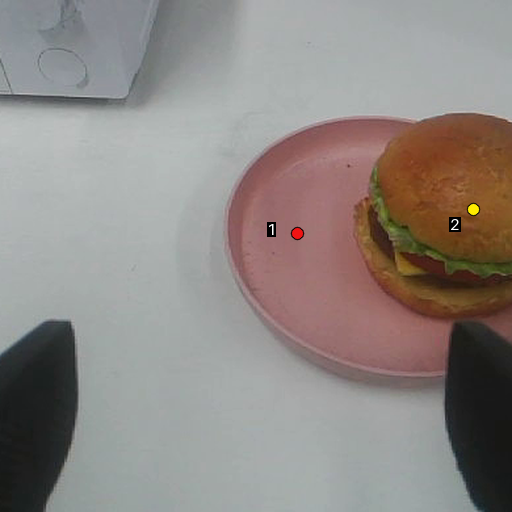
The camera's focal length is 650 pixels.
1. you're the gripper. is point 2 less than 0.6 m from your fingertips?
yep
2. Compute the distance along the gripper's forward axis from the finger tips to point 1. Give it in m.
around 0.31 m
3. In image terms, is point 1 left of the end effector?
nope
